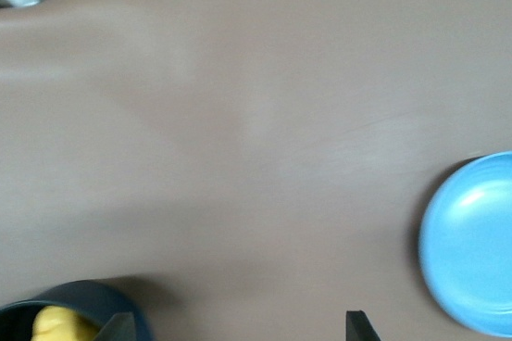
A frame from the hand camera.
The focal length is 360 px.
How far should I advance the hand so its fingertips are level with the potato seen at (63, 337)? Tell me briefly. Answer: Still 173 mm.
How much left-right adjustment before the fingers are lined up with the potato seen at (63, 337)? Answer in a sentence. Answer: It's 183 mm to the left.
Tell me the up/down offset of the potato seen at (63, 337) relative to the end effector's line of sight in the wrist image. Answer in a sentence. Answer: That's 108 mm down, gripper frame.
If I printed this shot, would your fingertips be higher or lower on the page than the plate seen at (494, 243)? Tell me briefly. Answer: In the shot, the fingertips appear lower than the plate seen at (494, 243).
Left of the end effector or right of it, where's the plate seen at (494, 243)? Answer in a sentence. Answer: I'd say right.
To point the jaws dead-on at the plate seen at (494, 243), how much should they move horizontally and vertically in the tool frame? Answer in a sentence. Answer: You'd move 270 mm to the right and 30 mm down.
